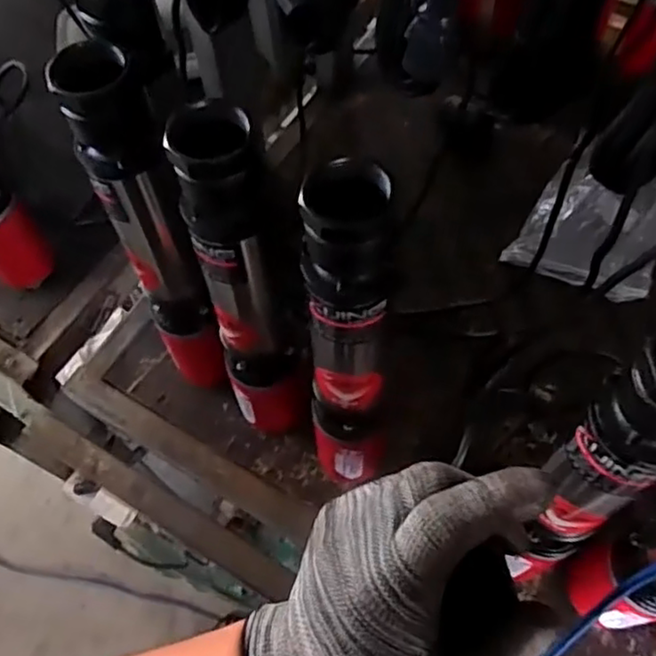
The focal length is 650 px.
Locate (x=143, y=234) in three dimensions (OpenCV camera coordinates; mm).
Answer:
(-163, -83, 571)

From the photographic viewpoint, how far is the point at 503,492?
0.249 m

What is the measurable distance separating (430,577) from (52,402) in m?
0.732

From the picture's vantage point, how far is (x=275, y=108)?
1.037 metres

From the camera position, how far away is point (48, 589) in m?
1.422

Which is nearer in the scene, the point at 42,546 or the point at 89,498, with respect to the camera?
the point at 89,498

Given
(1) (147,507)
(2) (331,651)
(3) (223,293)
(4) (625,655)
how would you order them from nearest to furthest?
(2) (331,651) < (3) (223,293) < (4) (625,655) < (1) (147,507)

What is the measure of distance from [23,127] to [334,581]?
77.2 cm

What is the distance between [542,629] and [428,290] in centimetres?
63.5

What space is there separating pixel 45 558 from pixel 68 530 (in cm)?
7.3

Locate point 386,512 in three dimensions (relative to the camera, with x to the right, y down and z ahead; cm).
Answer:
(2.5, 7.8, 27.2)

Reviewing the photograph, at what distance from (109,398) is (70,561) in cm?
84.3

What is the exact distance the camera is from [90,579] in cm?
144.1

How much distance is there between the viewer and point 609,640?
2.129 feet

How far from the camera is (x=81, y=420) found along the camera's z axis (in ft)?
2.904

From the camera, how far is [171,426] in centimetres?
78.8

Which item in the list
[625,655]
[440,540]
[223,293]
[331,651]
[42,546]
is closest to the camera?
[440,540]

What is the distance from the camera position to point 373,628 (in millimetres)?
255

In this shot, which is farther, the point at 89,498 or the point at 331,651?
the point at 89,498

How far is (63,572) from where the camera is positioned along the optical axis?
4.738 feet

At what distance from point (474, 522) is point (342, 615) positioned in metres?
0.067

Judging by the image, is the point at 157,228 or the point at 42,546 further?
the point at 42,546

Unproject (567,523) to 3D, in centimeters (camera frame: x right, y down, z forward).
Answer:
(18.0, 14.7, 48.5)
